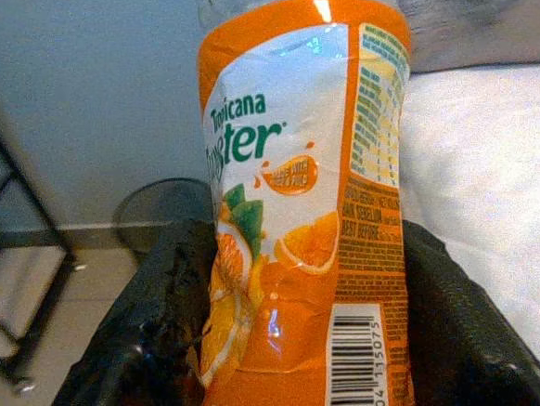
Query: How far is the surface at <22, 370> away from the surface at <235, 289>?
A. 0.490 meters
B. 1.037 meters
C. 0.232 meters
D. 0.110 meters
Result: B. 1.037 meters
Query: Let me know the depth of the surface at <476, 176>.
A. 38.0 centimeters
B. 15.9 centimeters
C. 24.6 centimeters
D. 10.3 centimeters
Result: A. 38.0 centimeters
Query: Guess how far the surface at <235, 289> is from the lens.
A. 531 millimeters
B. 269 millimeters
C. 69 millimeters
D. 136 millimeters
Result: C. 69 millimeters
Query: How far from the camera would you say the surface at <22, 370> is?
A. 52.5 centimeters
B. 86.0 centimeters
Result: B. 86.0 centimeters
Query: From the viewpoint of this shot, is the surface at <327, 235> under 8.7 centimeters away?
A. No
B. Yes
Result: B. Yes
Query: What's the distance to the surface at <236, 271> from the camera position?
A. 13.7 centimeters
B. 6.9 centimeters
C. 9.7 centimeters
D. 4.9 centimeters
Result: B. 6.9 centimeters
